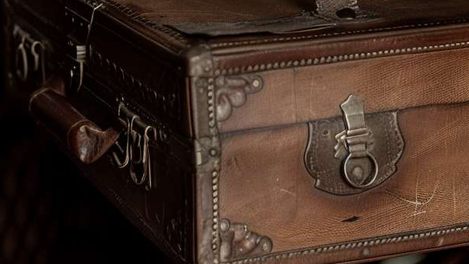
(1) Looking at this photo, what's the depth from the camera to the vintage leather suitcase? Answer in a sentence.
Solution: The distance between the lens and the vintage leather suitcase is 114.4 cm.
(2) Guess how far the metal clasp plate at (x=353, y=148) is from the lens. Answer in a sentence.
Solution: The metal clasp plate at (x=353, y=148) is at a depth of 115.4 cm.
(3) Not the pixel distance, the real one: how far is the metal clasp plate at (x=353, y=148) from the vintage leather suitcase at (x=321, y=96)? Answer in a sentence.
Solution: Between the metal clasp plate at (x=353, y=148) and the vintage leather suitcase at (x=321, y=96), the distance is 5.6 cm.
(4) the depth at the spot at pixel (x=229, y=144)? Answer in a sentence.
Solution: The distance from the camera to the spot at pixel (x=229, y=144) is 112.0 cm.
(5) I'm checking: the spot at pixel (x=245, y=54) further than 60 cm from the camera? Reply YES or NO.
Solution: YES.
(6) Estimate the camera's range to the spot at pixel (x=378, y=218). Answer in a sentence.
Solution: The range from the camera to the spot at pixel (x=378, y=218) is 117.3 cm.
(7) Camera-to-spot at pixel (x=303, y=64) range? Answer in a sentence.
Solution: From the viewpoint of this photo, the spot at pixel (x=303, y=64) is 113.7 cm away.
